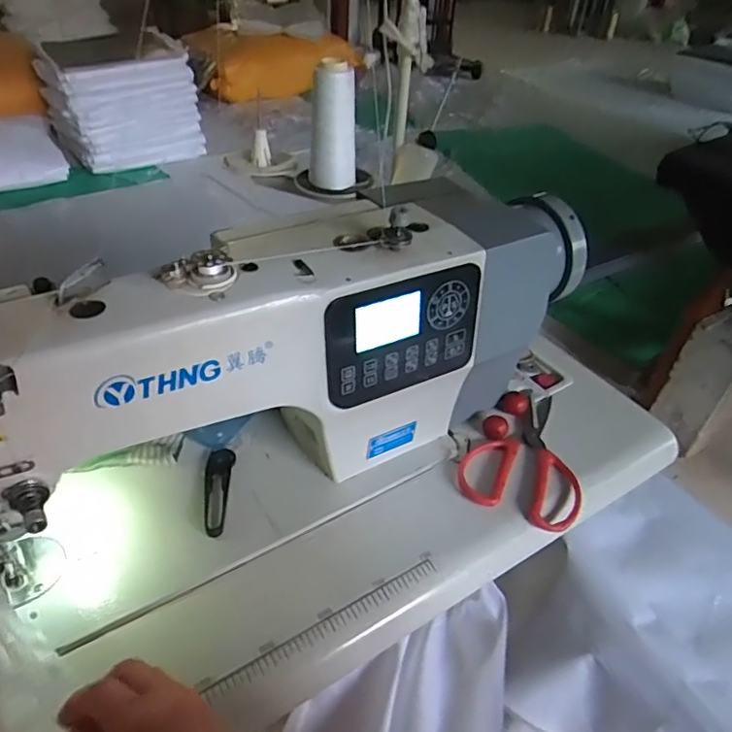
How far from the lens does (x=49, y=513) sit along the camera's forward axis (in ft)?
1.715

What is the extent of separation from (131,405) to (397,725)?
1.241ft

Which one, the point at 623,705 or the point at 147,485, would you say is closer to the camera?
the point at 147,485

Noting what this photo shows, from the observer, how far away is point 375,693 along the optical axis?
544 millimetres

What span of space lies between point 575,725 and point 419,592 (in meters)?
0.471

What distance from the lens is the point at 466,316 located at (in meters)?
0.511

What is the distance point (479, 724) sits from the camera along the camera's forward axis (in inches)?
21.30

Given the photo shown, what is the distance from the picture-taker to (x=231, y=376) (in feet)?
1.378

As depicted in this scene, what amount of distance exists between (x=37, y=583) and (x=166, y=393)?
21.7 cm

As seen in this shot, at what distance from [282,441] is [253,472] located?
0.050 metres

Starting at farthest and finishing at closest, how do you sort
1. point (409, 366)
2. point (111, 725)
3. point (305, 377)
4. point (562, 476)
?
point (562, 476) > point (409, 366) > point (305, 377) > point (111, 725)

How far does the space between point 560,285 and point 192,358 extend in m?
0.382

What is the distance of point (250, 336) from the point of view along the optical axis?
1.353 ft

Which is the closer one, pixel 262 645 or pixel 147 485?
pixel 262 645

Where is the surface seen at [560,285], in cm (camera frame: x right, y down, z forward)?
(20.0, -8.2, 59.3)

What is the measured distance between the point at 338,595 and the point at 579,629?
43.4 cm

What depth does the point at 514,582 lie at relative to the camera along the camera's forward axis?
84.6 centimetres

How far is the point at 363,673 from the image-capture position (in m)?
0.564

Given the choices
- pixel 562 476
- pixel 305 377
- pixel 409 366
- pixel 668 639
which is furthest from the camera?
pixel 668 639

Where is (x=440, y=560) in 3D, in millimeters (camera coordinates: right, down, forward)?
(66, 173, 514)

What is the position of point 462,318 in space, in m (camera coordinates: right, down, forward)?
(0.085, -0.042, 0.510)

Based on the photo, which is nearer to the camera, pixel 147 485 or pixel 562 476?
pixel 147 485

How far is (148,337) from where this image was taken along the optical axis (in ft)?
1.243
